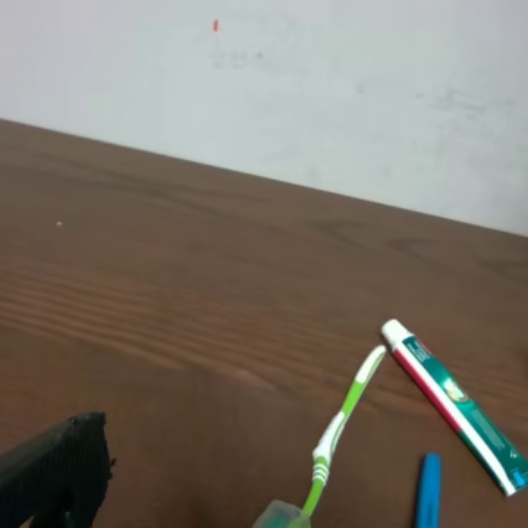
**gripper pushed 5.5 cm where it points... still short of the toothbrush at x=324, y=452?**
Yes.

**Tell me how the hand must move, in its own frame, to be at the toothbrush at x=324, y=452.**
Move the gripper 1 mm left, 148 mm down and 130 mm forward.

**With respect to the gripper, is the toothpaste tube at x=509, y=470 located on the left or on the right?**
Right, I think.

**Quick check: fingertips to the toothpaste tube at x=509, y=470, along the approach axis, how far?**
It's 135 mm.

